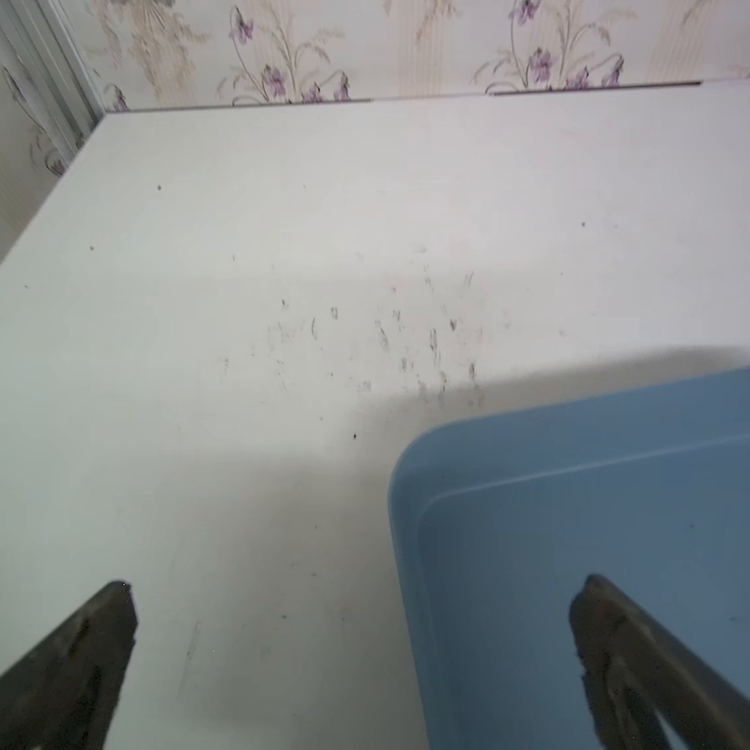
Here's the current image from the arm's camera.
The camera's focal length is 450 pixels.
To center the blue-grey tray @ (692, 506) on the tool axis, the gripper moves 12.8cm right and 3.9cm down.
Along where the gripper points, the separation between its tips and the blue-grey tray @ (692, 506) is 6.3cm.
